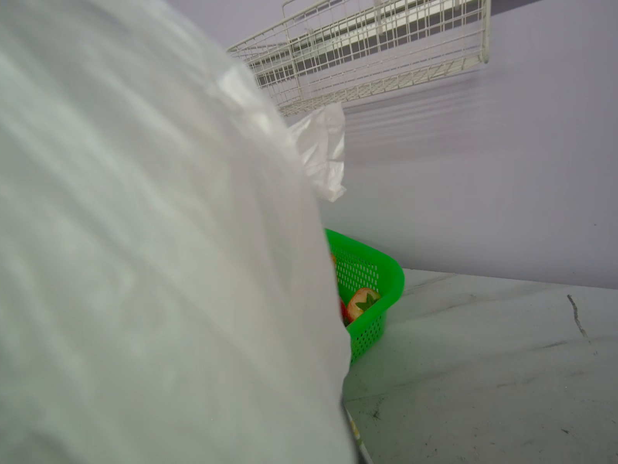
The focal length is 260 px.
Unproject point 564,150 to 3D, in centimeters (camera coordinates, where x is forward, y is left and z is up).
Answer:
(33.3, -33.4, 9.9)

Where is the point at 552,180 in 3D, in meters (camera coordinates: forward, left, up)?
(0.354, -0.337, 0.066)

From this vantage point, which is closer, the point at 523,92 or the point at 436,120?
the point at 523,92

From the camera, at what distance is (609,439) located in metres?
0.242

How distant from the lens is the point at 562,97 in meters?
0.310

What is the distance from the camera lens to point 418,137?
15.99 inches

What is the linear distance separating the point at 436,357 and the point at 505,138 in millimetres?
296

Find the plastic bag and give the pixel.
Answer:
(106, 241)

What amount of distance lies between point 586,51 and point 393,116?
8.57 inches

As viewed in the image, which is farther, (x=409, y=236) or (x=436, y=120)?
(x=409, y=236)

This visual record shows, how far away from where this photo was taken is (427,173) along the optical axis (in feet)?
1.393

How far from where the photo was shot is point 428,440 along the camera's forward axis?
0.274 metres

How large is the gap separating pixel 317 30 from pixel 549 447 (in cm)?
52.7

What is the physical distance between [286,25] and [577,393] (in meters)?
0.576

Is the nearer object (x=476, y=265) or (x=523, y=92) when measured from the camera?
(x=523, y=92)

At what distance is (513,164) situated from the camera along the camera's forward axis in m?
0.365

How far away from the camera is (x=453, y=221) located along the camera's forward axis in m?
0.440

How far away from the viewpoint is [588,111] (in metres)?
0.305
